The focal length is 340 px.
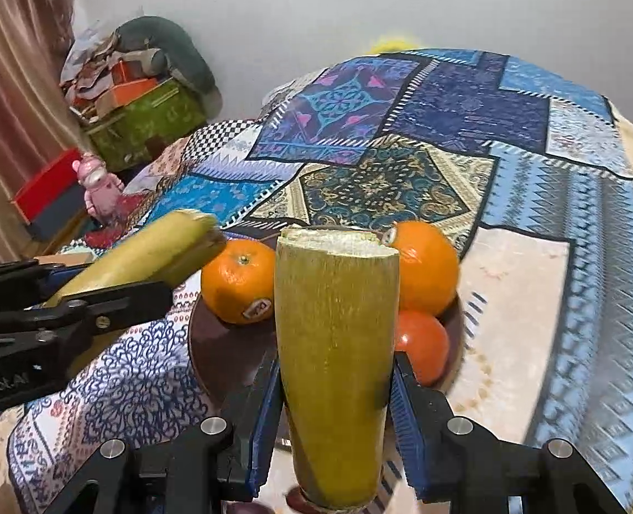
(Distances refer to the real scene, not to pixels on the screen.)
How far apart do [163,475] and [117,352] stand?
0.239 meters

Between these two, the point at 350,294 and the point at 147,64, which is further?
the point at 147,64

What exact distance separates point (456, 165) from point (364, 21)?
1096 mm

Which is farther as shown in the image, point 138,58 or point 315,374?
point 138,58

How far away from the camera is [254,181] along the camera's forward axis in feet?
1.531

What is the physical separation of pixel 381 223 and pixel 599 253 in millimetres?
200

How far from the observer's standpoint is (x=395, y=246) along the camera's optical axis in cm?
21.0

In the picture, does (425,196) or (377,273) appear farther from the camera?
(425,196)

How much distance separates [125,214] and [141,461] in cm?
92.4

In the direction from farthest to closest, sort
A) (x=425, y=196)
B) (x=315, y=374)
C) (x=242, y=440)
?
(x=425, y=196) > (x=315, y=374) > (x=242, y=440)

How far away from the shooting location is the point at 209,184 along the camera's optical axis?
519 millimetres

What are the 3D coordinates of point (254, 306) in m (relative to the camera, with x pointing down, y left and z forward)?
(0.032, 0.041, 0.223)

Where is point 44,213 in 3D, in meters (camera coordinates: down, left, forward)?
(-0.149, 0.837, 0.802)

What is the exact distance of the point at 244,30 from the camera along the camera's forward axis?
1253 millimetres

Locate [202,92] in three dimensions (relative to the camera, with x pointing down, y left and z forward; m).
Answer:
(-0.813, 0.563, 1.484)

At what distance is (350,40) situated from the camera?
1168 mm

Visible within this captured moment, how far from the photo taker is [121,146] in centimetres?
134.6

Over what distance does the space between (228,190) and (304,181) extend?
5.37 inches

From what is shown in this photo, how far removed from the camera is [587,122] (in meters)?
0.333

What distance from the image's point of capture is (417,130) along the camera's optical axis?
39.7 centimetres

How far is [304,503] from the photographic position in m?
0.147

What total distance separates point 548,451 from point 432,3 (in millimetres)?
1370

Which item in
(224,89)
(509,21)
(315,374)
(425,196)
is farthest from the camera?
(224,89)
